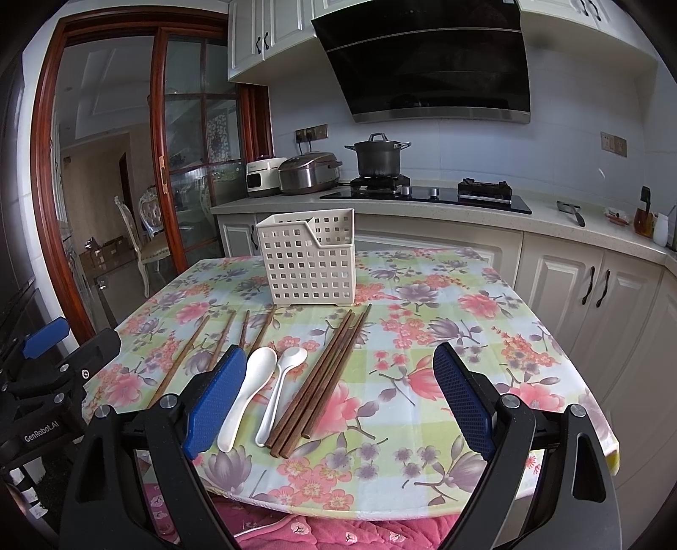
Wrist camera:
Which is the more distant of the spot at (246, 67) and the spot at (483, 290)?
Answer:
The spot at (246, 67)
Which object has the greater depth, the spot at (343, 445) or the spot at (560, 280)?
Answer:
The spot at (560, 280)
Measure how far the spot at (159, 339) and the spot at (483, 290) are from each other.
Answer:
0.603m
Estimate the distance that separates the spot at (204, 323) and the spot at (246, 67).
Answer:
1.532m
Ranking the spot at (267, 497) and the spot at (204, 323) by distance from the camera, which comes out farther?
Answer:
The spot at (204, 323)
